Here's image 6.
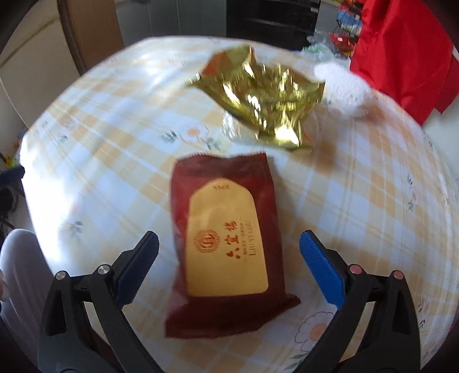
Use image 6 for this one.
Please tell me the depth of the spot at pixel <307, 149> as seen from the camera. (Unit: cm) Around 14.3 cm.
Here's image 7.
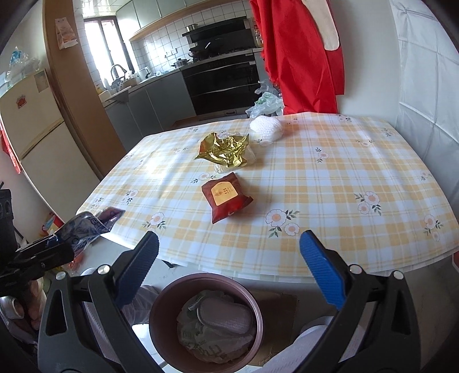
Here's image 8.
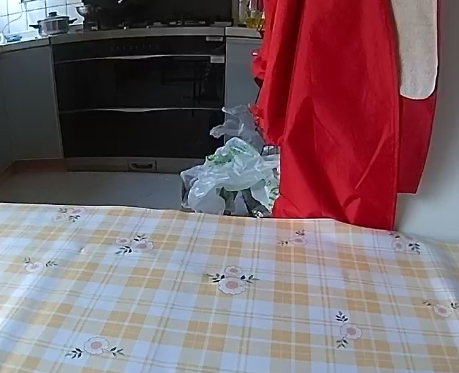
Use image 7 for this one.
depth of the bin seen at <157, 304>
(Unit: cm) Somewhere near 32.6 cm.
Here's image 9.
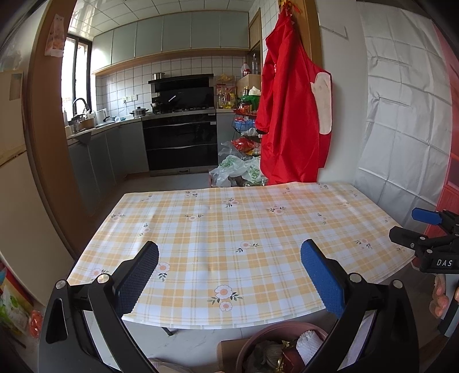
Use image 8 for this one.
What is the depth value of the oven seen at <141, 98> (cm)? Around 213.9 cm.
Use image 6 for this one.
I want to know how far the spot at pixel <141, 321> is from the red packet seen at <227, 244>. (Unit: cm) ~10.2 cm
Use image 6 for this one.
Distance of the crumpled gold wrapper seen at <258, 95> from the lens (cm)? Roughly 16.4 cm from the viewpoint.
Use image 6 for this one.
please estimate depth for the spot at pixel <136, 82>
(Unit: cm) About 25.5 cm.
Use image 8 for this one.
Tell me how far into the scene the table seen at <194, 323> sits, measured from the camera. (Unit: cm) That's 50.5 cm.
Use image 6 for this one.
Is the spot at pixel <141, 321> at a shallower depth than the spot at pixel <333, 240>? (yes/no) yes
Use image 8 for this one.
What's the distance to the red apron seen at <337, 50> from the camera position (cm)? Depth: 63.5 cm.
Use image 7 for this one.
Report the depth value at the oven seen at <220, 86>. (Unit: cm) Around 189.4 cm.
